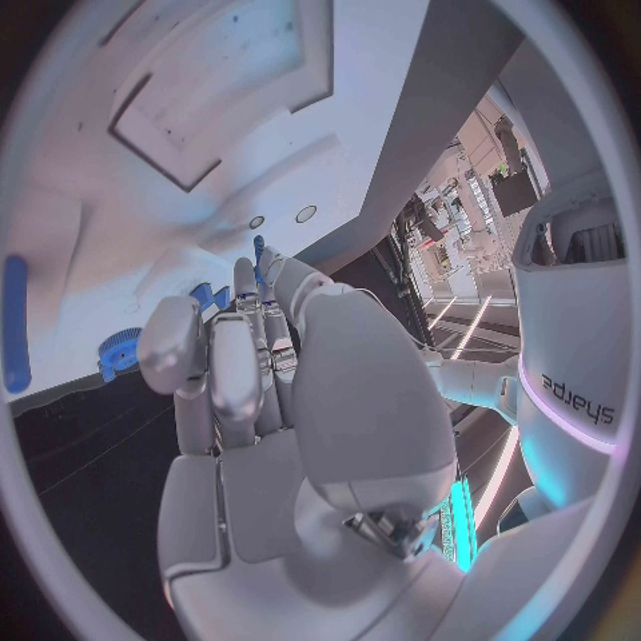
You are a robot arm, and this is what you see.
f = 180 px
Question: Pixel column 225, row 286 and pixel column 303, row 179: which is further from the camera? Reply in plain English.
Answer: The more distant is pixel column 225, row 286.

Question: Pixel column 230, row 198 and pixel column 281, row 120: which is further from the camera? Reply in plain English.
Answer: The more distant is pixel column 230, row 198.

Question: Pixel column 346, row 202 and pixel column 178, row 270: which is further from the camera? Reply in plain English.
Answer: The more distant is pixel column 346, row 202.

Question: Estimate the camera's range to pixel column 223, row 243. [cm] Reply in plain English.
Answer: I'd estimate 12.6 centimetres.

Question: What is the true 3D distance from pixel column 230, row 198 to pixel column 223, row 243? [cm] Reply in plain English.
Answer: Best guess: 4.1 centimetres.

